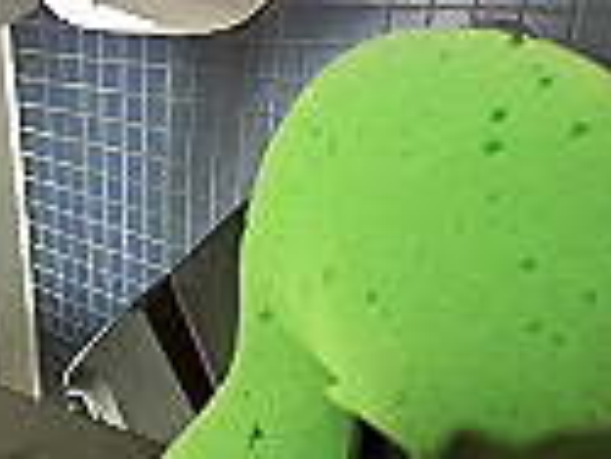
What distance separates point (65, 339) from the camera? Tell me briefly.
Around 1.056m.
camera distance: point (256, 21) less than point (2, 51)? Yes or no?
yes
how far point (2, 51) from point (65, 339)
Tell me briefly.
0.651m or so.
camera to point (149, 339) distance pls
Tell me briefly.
0.467m from the camera.
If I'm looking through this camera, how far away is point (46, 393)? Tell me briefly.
Around 1.155m.
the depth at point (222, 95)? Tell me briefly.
Roughly 0.684m from the viewpoint.
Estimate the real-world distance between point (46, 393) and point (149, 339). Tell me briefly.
It's about 0.913m.
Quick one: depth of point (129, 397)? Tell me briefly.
About 0.500m from the camera.
